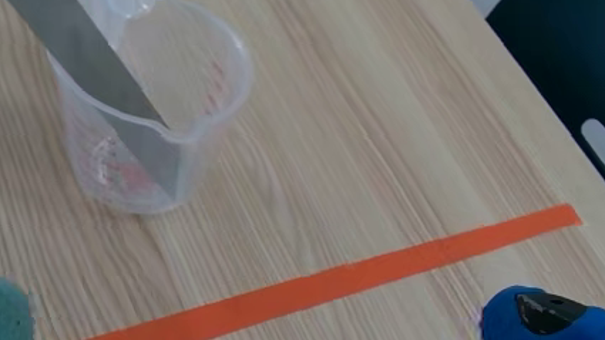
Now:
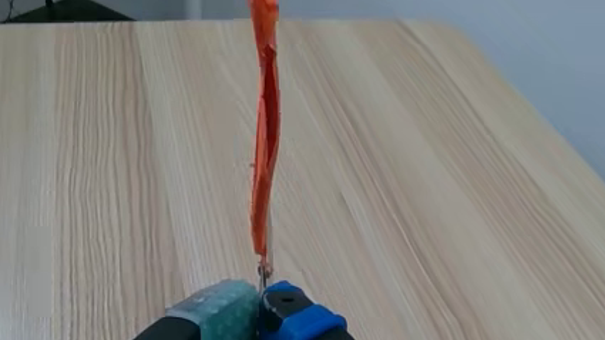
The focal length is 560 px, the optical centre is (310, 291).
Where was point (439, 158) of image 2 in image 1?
out of view
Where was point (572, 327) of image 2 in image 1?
[398, 48]
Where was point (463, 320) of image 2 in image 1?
[311, 32]
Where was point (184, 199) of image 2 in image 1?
out of view
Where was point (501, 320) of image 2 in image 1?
[342, 36]
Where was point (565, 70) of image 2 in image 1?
out of view
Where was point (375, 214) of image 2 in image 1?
out of view
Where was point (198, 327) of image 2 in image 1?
on the gripper
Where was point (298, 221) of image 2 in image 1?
out of view
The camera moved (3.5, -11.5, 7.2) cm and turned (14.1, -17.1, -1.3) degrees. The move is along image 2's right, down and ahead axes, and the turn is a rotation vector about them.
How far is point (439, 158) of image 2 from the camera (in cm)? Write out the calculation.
Same point in image 1: out of view, so can't triangulate
Estimated depth ≈ 51.2 cm
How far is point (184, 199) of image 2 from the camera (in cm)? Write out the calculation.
Same point in image 1: out of view, so can't triangulate
Estimated depth ≈ 43.6 cm
